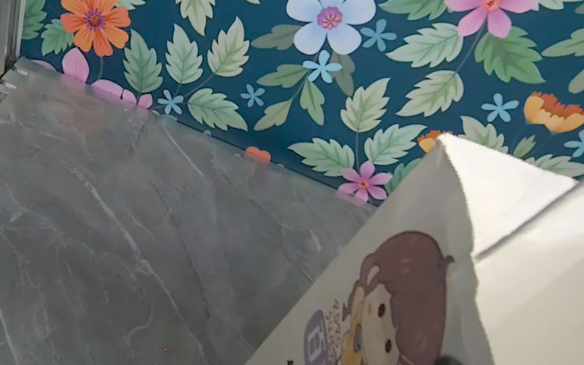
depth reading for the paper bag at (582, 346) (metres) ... 0.294
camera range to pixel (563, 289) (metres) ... 0.308
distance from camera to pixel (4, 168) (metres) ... 0.453
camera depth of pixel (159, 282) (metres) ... 0.457
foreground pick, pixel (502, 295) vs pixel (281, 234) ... pixel (502, 295)
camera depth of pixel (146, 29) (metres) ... 0.554
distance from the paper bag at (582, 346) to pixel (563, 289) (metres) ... 0.026
